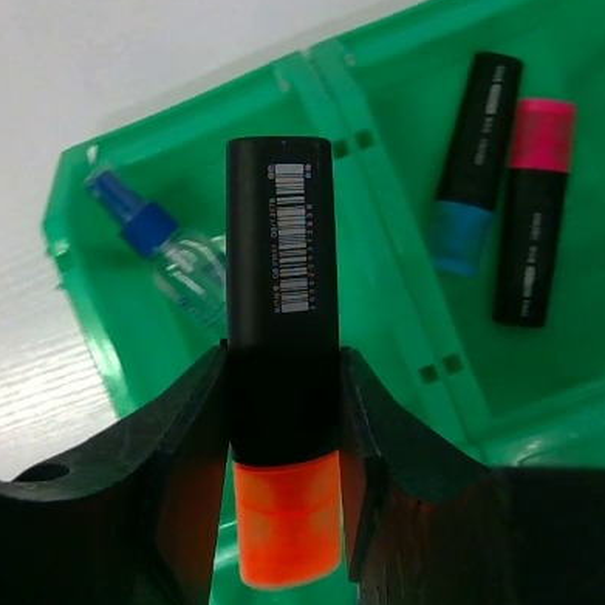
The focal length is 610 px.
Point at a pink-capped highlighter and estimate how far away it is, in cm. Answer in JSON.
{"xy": [543, 130], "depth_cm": 27.7}
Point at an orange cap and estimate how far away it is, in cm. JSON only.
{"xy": [288, 505], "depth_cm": 14.0}
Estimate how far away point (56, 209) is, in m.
0.237
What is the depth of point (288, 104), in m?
0.261
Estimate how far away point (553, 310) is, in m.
0.292
